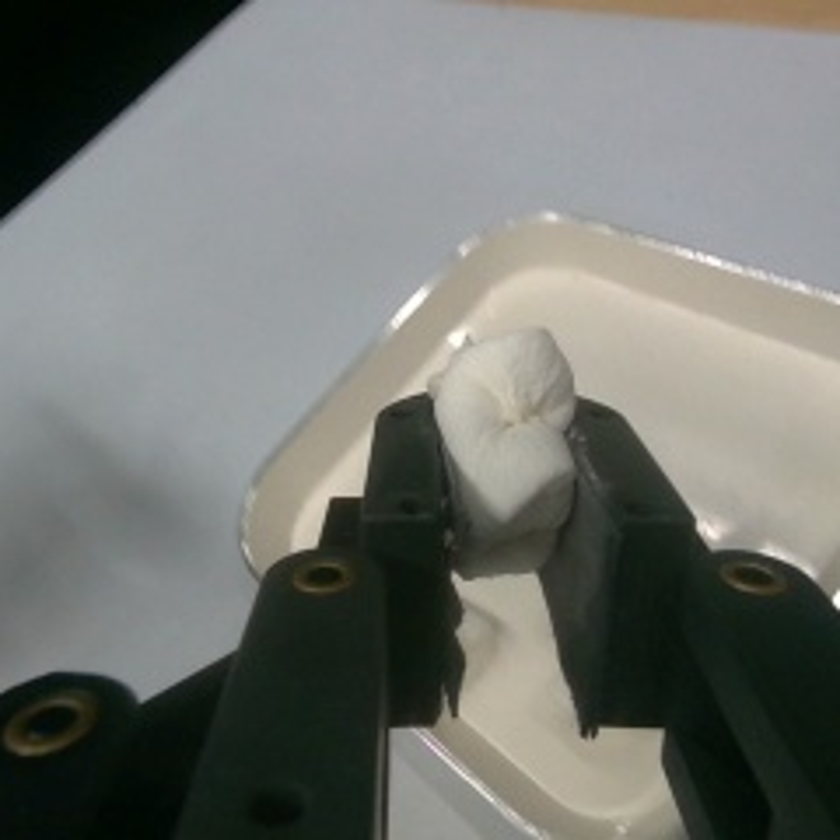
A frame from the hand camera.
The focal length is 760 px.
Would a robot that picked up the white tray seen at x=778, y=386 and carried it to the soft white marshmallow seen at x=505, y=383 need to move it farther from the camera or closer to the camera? Closer.
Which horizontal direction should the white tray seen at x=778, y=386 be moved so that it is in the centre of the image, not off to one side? Left.
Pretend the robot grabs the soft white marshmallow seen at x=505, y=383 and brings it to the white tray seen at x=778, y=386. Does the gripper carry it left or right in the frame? Right.
